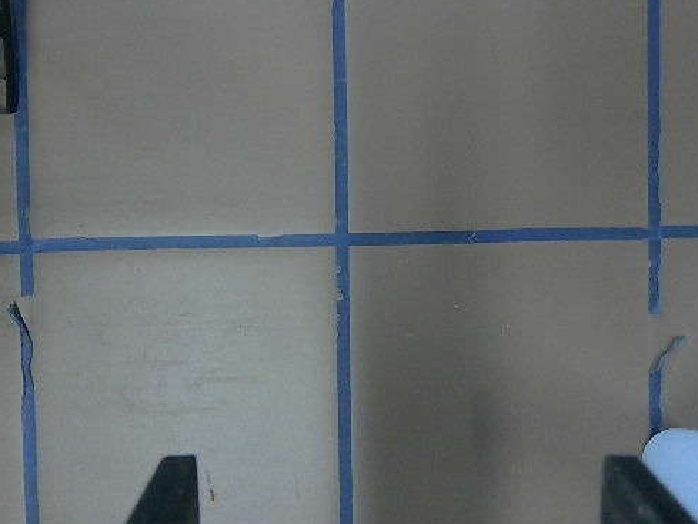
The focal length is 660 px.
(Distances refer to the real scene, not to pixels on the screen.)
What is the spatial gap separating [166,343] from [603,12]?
0.420 metres

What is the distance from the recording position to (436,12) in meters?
0.499

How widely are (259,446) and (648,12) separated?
44.8cm

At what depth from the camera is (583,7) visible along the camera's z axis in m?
0.501

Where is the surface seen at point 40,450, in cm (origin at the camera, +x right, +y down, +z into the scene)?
(-23.6, 14.4, 51.1)

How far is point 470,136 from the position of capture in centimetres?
50.5

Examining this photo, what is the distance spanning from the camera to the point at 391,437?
0.516m

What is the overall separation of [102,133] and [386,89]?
21.9cm

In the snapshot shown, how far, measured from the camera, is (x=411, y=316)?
51.2cm

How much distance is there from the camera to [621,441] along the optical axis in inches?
20.47

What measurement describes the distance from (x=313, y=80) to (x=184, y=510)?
0.410 m

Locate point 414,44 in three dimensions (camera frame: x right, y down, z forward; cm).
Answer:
(5.0, -16.6, 50.0)

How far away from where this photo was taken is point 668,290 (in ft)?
1.688

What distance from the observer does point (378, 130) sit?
0.503 meters

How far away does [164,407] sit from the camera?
511 millimetres

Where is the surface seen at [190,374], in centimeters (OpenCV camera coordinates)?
(-12.1, 8.6, 51.0)

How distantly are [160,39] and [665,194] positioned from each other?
0.405 metres

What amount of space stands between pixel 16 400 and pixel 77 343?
0.064 metres
